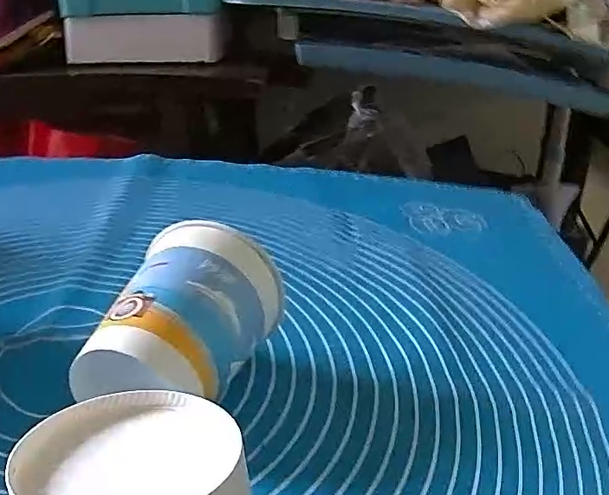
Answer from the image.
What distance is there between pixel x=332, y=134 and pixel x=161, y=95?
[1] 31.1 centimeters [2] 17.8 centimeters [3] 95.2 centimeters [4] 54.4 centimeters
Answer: 1
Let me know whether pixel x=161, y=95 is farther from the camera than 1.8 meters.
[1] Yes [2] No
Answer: 2
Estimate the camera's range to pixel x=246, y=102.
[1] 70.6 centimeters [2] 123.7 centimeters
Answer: 2
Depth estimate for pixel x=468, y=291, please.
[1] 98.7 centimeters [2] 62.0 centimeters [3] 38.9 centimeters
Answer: 3
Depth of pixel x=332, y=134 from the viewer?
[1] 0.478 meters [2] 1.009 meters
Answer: 2
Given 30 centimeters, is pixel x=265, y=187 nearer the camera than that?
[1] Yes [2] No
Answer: 2
